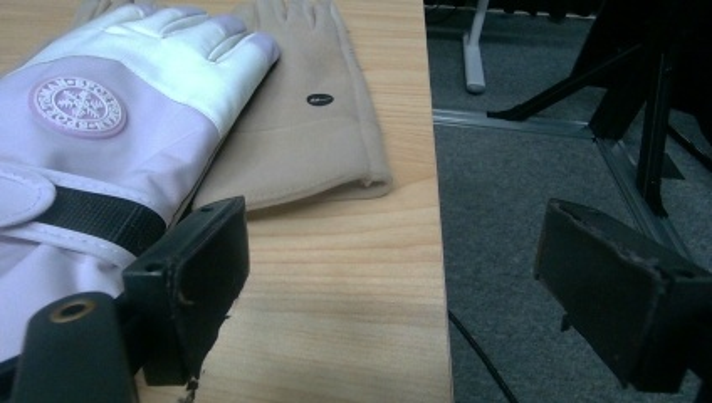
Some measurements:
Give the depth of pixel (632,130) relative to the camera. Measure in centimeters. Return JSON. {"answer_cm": 122.4}
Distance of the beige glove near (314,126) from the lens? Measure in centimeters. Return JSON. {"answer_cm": 18.6}
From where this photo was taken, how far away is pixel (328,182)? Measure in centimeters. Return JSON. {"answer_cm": 15.7}
